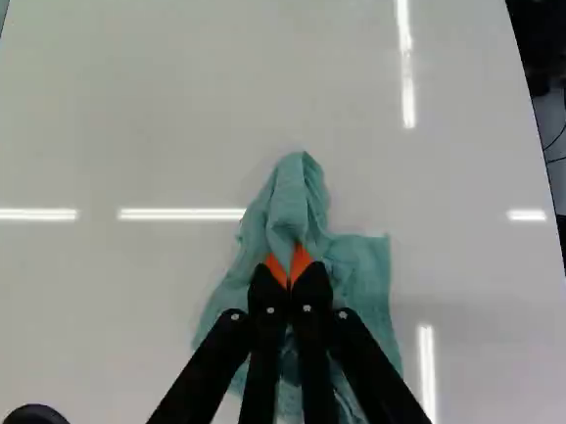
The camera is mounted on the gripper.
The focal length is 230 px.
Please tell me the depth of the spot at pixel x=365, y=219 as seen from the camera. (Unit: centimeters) Approximately 22.2cm.
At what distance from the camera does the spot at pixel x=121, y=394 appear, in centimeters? It's 20.0cm away.
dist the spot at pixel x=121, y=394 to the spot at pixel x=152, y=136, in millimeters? It's about 237mm.
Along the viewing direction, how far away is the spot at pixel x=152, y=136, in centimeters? About 23.7cm.
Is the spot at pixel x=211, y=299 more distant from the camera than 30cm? No
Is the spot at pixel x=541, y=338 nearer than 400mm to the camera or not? Yes
